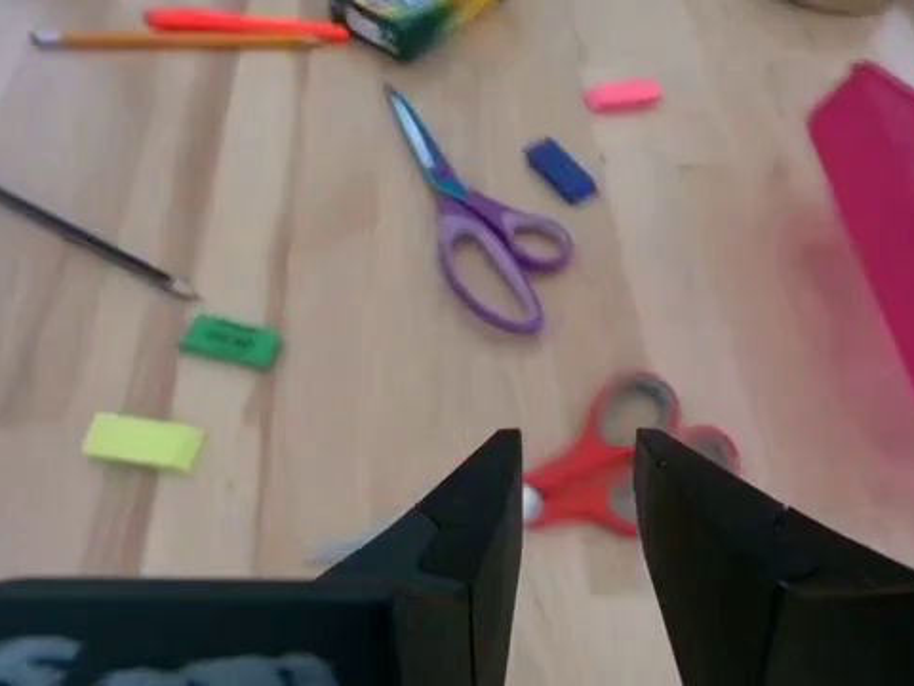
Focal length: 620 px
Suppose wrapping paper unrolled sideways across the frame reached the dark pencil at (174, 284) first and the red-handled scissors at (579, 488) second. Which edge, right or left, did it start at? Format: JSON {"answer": "left"}
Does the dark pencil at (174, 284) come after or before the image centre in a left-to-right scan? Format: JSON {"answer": "before"}
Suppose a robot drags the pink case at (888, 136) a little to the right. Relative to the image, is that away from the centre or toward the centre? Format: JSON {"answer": "away from the centre"}
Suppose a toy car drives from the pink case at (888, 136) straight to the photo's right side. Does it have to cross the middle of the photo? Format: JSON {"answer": "no"}
